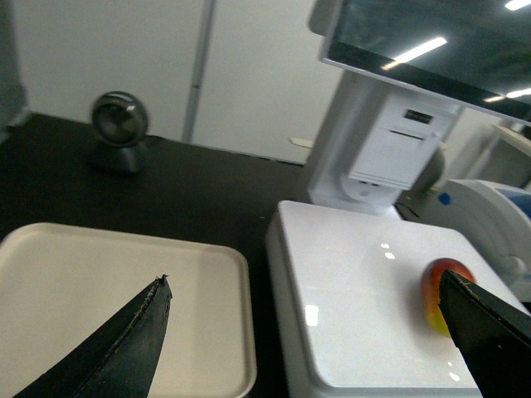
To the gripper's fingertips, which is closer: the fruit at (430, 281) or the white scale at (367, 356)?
white scale
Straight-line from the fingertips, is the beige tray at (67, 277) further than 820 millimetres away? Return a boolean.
False
